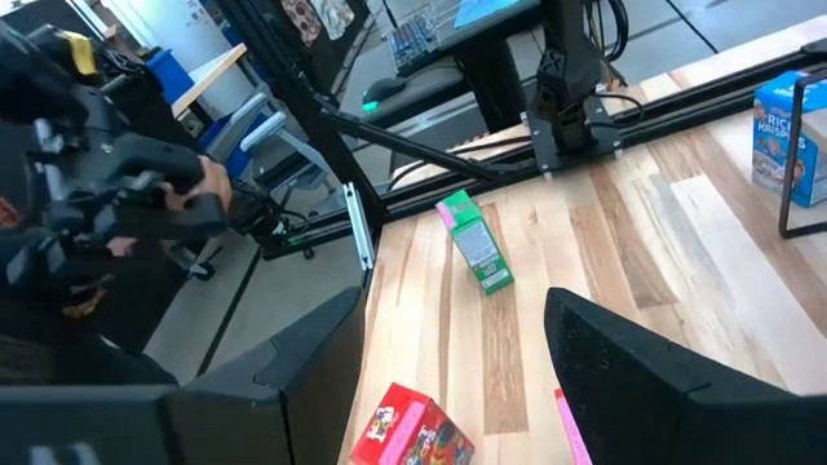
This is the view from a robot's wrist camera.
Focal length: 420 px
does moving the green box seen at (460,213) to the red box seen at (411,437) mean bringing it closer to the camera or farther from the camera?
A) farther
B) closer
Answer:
B
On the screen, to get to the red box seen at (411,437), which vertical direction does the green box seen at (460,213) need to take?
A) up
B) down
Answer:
B
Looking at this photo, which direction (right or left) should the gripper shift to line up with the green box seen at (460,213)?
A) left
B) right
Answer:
B
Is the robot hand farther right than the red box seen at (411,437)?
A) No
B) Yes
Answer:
B
